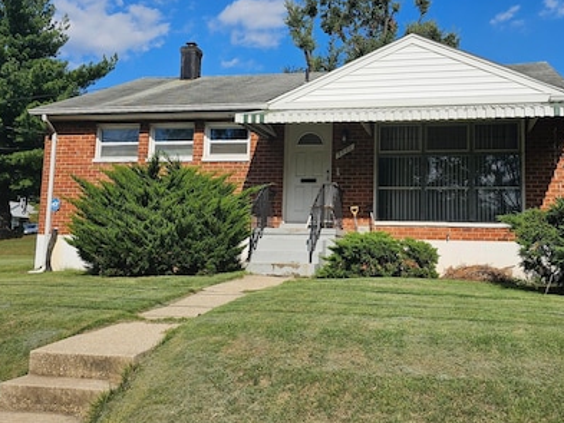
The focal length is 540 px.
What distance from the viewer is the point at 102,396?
4.31 m

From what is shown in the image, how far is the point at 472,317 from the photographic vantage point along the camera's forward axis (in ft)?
18.0

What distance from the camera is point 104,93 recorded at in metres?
16.6

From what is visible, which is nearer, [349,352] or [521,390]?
[521,390]

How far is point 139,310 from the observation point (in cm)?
680

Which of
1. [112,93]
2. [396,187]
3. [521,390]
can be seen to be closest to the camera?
[521,390]

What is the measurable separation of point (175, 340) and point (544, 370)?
318 centimetres

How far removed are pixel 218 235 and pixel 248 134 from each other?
3.77 metres

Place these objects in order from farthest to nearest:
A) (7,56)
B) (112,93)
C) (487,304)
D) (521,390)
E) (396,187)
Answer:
(7,56) → (112,93) → (396,187) → (487,304) → (521,390)

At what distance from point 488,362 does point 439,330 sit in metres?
0.78

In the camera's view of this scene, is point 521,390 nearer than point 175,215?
Yes

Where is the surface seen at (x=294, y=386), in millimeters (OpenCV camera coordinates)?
(103, 1274, 4059)

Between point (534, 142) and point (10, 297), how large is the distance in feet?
33.7

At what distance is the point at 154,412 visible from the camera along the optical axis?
13.0ft

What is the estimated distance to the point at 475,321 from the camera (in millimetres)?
5246

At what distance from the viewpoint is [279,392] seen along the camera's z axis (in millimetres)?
4019

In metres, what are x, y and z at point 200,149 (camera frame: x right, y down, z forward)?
(-2.07, -1.59, 14.10)

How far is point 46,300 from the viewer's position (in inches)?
289

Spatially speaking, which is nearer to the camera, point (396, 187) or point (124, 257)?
point (124, 257)

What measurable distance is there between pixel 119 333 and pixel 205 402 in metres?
1.94

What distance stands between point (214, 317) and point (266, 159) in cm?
798

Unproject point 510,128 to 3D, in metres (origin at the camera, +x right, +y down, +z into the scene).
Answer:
(5.13, -1.87, 11.76)

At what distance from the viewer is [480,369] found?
406 cm
